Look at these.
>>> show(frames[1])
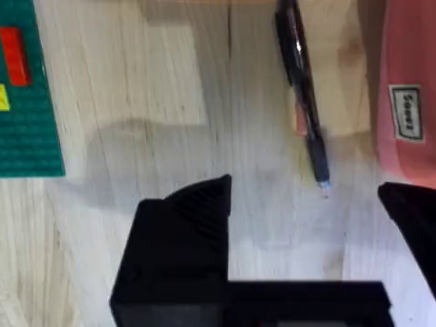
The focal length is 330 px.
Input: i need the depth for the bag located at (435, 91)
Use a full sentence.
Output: From where the picture was taken, the bag located at (435, 91) is about 17 cm away.
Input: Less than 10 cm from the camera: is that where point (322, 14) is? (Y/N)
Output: N.
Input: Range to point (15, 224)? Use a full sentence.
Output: The image puts point (15, 224) at a depth of 25 cm.
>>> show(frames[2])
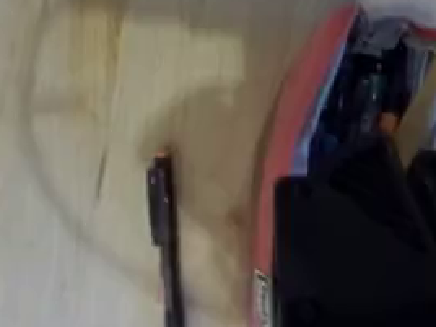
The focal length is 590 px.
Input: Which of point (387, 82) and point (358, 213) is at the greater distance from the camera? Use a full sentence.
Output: Comparing point (387, 82) with point (358, 213), the object at greater depth is point (387, 82).
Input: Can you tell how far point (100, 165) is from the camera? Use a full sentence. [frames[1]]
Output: From where the picture was taken, point (100, 165) is about 24 cm away.
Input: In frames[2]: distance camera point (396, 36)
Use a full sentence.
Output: Measured from the camera, point (396, 36) is 32 cm away.
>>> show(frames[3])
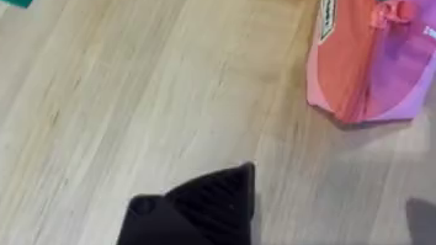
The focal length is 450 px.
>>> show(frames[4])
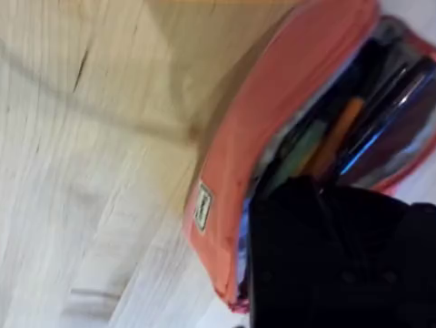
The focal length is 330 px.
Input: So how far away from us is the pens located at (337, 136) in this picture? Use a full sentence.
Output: The distance from the camera to the pens located at (337, 136) comes out to 21 cm.
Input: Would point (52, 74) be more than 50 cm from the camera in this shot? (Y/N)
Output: N.
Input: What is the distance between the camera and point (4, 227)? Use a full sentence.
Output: Point (4, 227) lies at roughly 28 cm from the camera.
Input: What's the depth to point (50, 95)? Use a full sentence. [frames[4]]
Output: Seen from the camera, point (50, 95) lies at a depth of 23 cm.
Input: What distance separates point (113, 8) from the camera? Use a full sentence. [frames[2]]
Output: The range from the camera to point (113, 8) is 36 cm.
